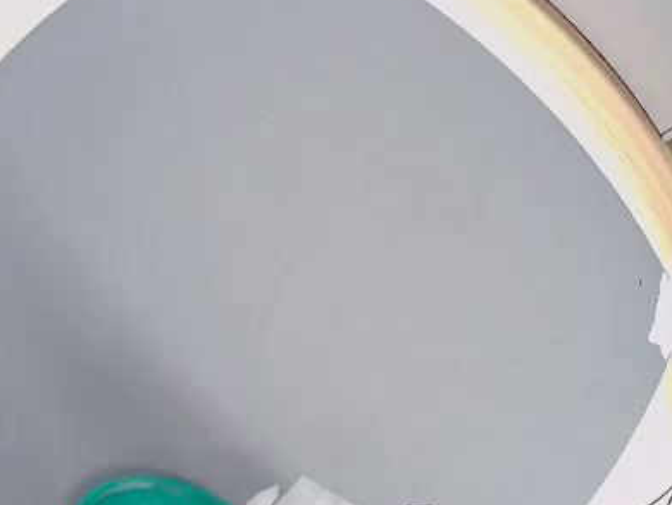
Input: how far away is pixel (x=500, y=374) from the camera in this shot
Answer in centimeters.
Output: 18 cm
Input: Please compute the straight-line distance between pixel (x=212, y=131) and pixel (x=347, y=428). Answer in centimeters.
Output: 12 cm
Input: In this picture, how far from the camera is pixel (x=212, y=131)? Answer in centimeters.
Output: 18 cm
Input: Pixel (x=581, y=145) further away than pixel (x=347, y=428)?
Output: yes
